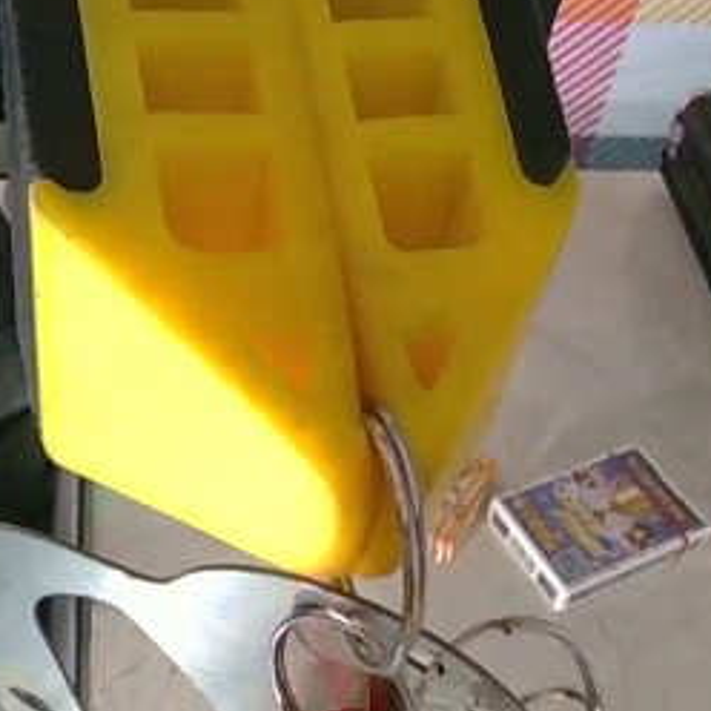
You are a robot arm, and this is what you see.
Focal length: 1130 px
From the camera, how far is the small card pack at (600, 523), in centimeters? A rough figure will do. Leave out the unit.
53
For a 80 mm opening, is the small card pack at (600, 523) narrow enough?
Yes
